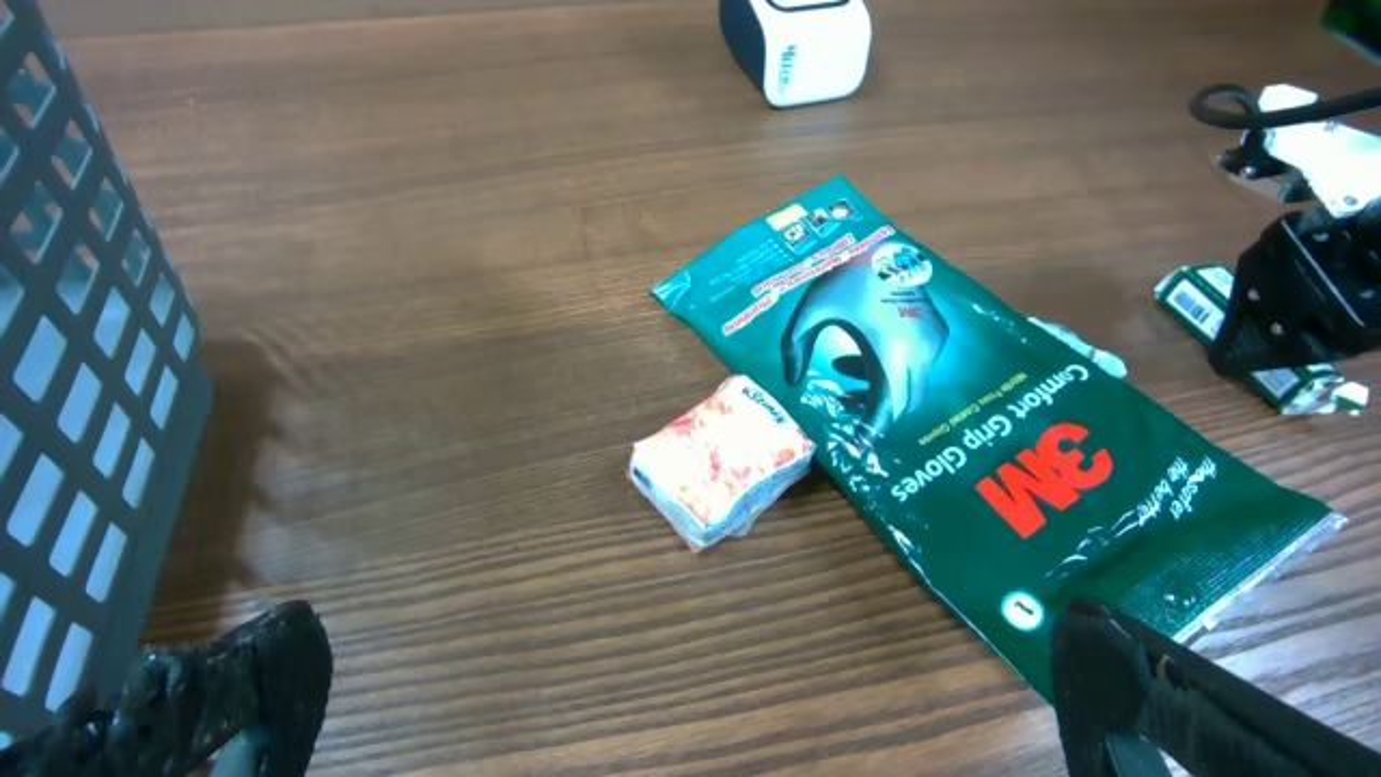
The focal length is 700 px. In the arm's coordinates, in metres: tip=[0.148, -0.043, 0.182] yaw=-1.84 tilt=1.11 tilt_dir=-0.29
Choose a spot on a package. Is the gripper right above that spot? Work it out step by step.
Package: pixel (1043, 493)
Where the gripper would land: below the image
Error right in the image ≈ 0.172 m
Error up in the image ≈ 0.127 m
Image right, in the arm's axes = (cos(yaw), sin(yaw)) = (cos(-1.84), sin(-1.84)) = (-0.266, -0.964)
Image up, in the arm's axes = (-sin(yaw), cos(yaw)) = (0.964, -0.266)
Move = error right × image right + error up × image up = 0.172 × (-0.266, -0.964) + 0.127 × (0.964, -0.266) = (0.077, -0.200) m
New position = tip + move = (0.148, -0.043) + (0.077, -0.200) = (0.225, -0.243) m
Length of the move = √(0.077² + (-0.200)²) = 0.214 m
Lined up (within 0.02 m)? 0.214 ≥ 0.02, so no
